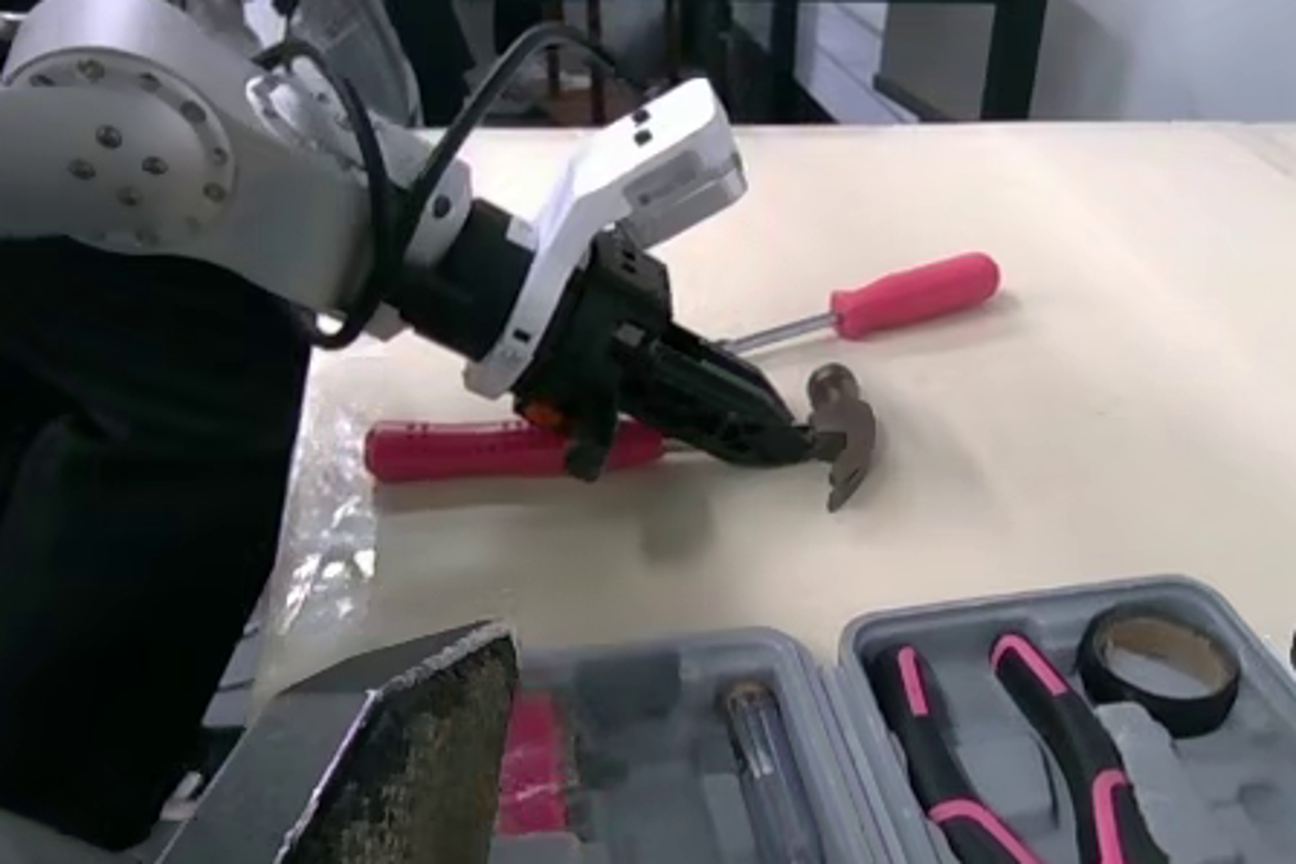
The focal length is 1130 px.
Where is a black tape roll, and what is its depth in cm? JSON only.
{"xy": [1137, 630], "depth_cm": 31.6}
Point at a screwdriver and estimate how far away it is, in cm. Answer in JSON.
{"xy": [952, 285], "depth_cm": 49.3}
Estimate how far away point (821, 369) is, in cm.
42.6
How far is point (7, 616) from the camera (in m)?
0.755
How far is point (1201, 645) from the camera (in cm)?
31.3
